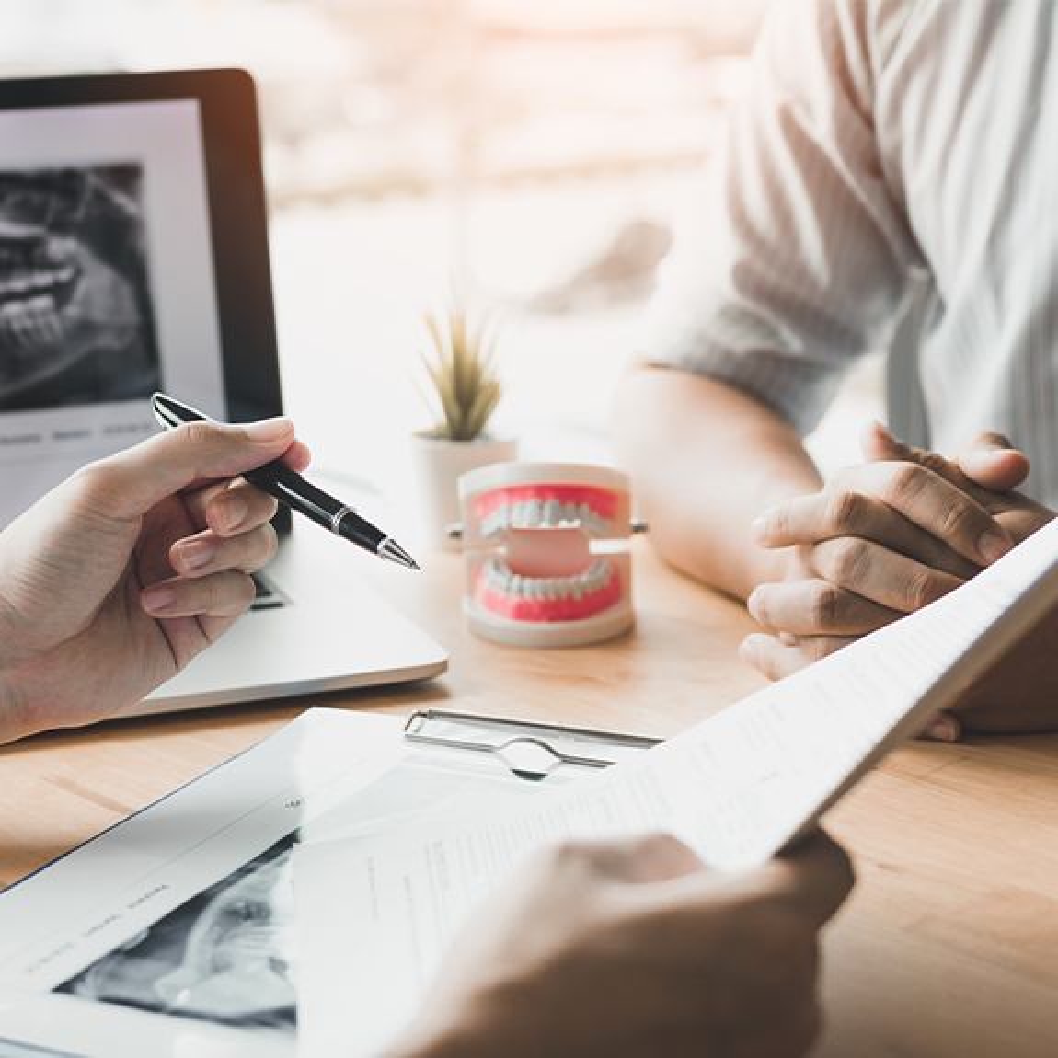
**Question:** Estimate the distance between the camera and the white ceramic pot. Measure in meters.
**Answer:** 1.34 m.

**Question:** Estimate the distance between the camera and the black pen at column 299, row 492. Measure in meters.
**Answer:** 1.03 m.

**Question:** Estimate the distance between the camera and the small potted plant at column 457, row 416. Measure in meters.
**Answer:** 1.36 m.

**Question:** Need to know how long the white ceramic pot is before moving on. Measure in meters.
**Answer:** 0.06 m.

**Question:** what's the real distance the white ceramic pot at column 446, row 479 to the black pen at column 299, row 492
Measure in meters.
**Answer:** 0.31 m.

